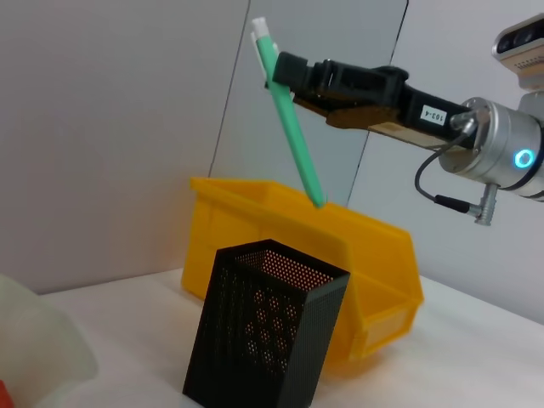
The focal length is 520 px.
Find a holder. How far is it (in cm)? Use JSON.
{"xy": [263, 331], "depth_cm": 32.8}
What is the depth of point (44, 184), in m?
0.43
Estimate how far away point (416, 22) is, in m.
0.85
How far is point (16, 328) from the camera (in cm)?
32.1
